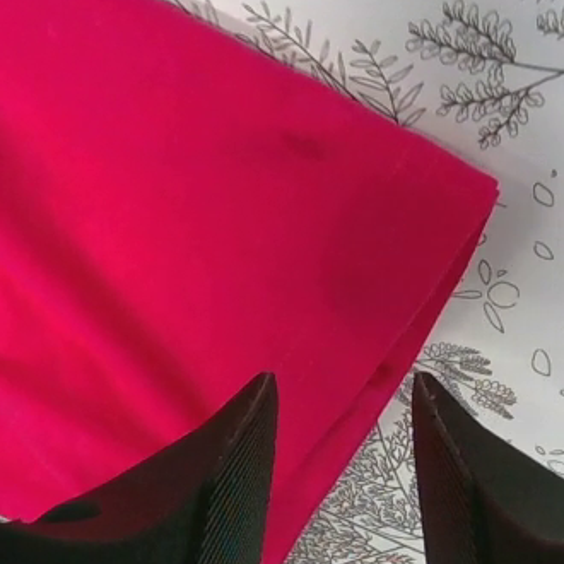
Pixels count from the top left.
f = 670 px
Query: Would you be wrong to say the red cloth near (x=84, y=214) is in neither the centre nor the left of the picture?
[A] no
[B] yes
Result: B
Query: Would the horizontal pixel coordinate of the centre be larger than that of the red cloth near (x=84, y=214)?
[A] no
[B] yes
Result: B
